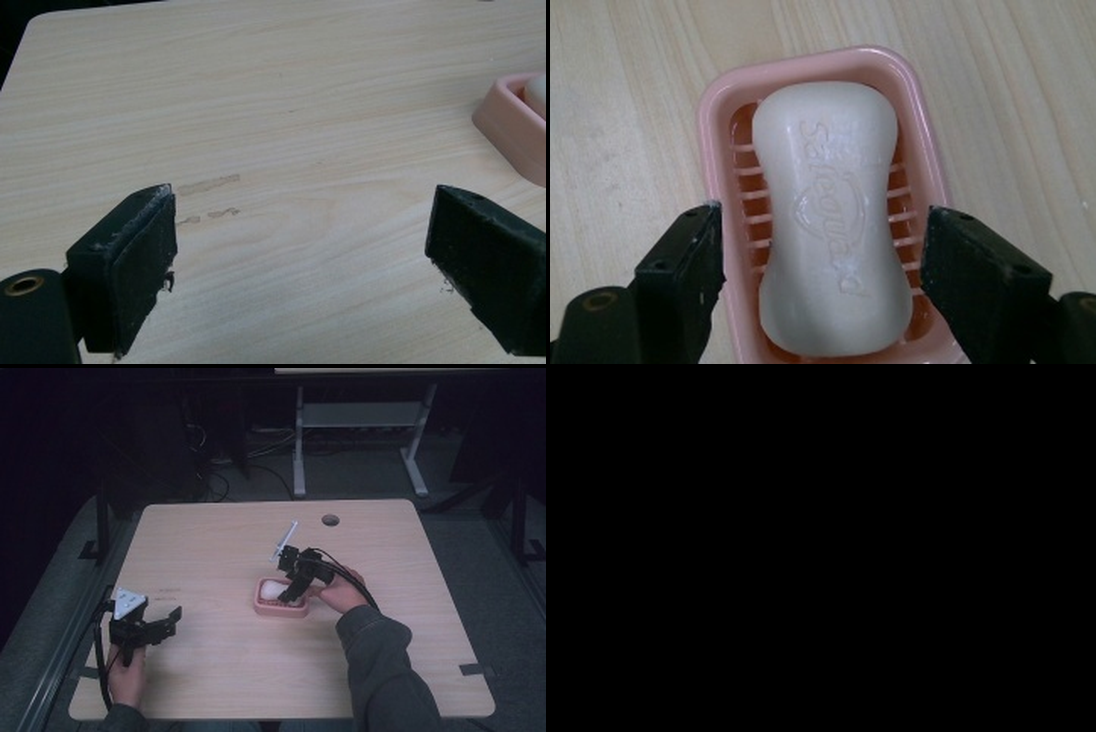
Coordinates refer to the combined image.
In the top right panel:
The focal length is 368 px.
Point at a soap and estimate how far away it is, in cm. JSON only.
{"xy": [830, 209], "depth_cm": 11.5}
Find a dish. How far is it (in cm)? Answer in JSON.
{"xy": [717, 102], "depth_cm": 13.6}
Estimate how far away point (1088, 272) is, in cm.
16.0
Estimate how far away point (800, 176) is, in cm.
11.7
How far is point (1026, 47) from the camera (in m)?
0.172
